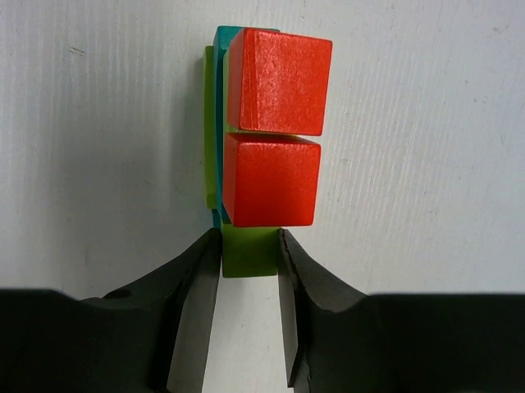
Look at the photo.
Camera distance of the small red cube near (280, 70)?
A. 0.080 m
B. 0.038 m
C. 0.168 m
A
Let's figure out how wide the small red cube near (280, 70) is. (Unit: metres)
0.027 m.
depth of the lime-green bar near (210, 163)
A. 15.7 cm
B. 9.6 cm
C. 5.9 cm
A
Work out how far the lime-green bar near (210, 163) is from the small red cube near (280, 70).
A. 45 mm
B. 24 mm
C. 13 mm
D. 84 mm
D
